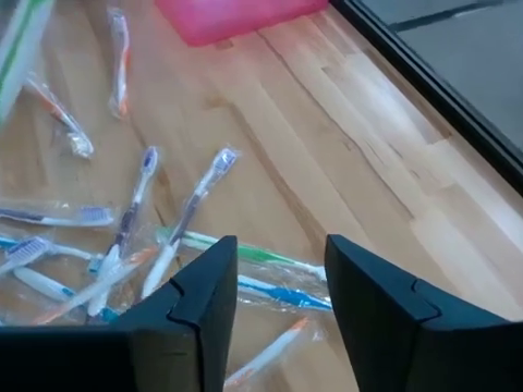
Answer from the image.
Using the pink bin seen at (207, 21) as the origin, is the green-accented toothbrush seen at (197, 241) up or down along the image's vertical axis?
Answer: Down.
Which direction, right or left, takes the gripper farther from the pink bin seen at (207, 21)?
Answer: Right.
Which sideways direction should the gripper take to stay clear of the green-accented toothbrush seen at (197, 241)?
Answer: Right.
